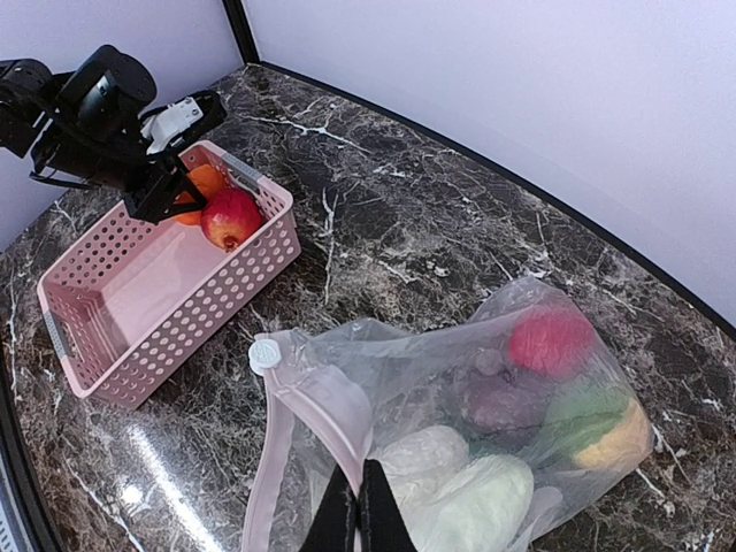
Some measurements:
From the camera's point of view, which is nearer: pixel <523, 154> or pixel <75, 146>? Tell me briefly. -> Pixel <75, 146>, by the look of it.
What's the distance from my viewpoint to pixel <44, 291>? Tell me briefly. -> The depth is 36.9cm.
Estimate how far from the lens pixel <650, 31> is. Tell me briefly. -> 24.0cm or so.
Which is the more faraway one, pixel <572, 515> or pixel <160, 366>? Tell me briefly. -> Pixel <160, 366> is more distant.
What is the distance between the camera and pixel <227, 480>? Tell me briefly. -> Close to 32.2cm.
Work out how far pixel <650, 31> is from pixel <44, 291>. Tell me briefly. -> 69.5cm
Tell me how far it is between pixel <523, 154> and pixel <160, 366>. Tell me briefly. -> 49.5cm
